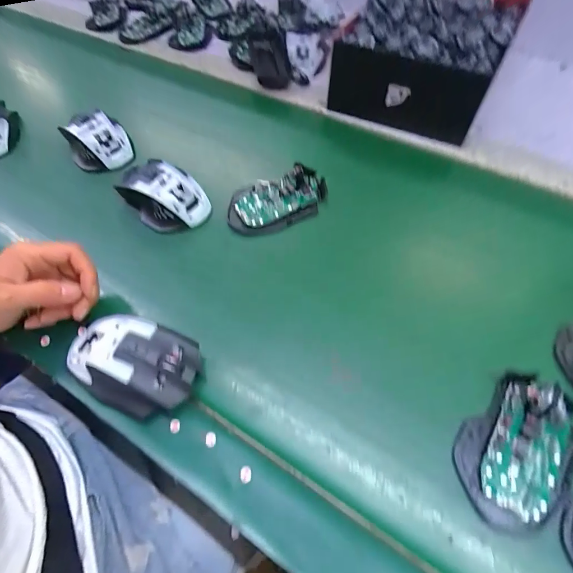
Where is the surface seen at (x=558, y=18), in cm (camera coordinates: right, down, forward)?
(34.5, -34.0, 49.4)

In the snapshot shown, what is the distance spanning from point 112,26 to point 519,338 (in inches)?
34.17

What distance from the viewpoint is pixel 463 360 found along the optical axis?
61.8cm

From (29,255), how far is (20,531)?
24.7 cm

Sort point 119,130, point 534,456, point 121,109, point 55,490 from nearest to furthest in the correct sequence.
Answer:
point 534,456, point 55,490, point 119,130, point 121,109

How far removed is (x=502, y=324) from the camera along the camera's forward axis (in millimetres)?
573

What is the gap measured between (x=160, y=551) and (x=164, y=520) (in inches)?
1.19

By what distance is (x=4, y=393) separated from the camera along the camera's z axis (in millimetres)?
472

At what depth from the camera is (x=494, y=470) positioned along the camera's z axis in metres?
0.27

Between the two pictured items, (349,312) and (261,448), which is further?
(349,312)

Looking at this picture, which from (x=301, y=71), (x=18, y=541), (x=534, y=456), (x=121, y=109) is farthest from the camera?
(x=121, y=109)

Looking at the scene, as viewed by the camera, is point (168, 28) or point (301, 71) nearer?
point (301, 71)

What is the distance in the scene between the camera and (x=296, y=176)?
0.42 m

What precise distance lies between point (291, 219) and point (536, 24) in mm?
417

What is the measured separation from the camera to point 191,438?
0.945 feet

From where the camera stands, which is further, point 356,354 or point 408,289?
point 356,354

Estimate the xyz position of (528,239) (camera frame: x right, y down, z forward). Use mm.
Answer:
(305, -59, 481)

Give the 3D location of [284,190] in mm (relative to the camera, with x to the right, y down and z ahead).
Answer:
(-3, -108, 418)

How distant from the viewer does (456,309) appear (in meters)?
0.58

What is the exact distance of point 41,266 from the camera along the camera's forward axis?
1.011 feet

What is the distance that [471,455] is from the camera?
28.1 cm

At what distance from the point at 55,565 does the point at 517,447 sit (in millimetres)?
419
